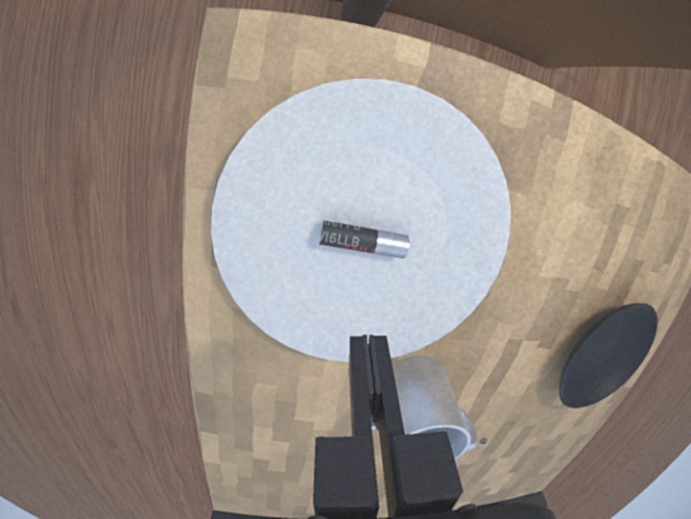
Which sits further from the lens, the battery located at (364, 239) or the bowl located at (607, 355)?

It's the bowl.

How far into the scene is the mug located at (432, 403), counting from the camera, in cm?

The depth is 26.9 cm.

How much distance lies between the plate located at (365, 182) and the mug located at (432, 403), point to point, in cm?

Looks like 18.7 cm.

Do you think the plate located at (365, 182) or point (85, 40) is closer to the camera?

Pretty sure it's the plate located at (365, 182).

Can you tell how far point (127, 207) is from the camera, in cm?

Somewhere near 84.2 cm.

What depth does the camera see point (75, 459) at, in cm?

Roughly 144.1 cm from the viewpoint.

